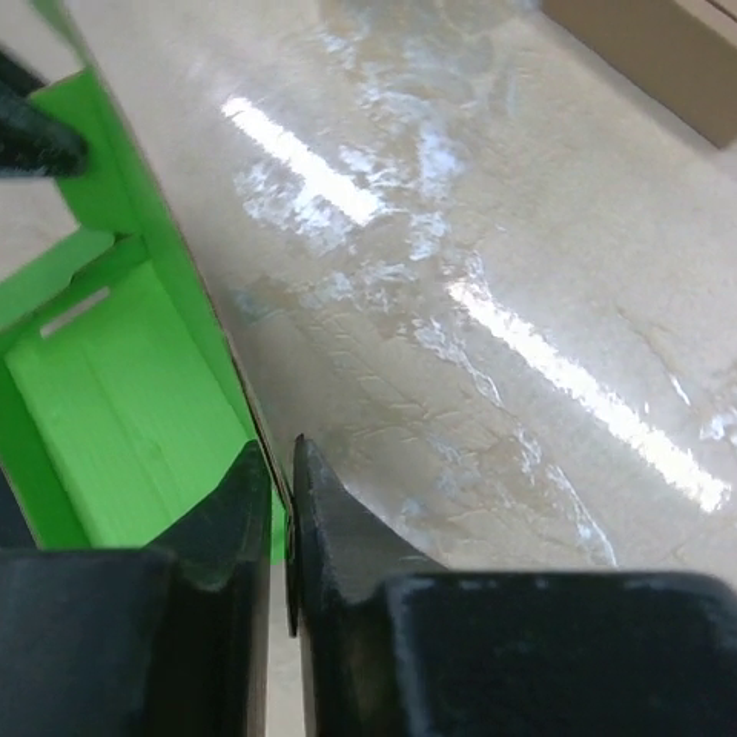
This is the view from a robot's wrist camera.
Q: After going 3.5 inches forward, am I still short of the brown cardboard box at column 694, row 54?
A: Yes.
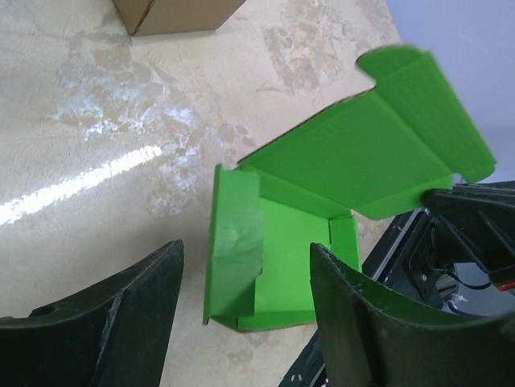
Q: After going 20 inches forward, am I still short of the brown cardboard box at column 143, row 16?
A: No.
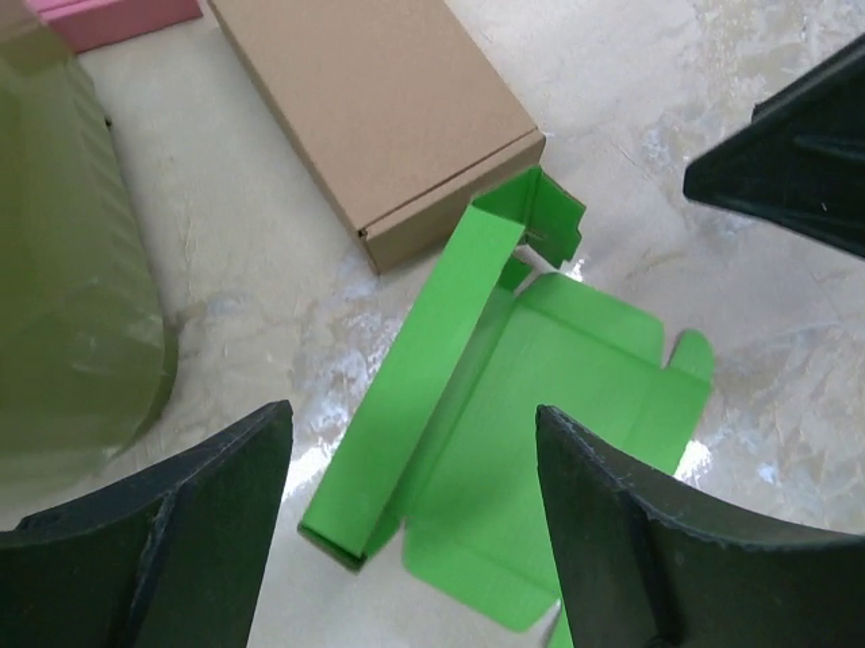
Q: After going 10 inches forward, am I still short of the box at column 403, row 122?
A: No.
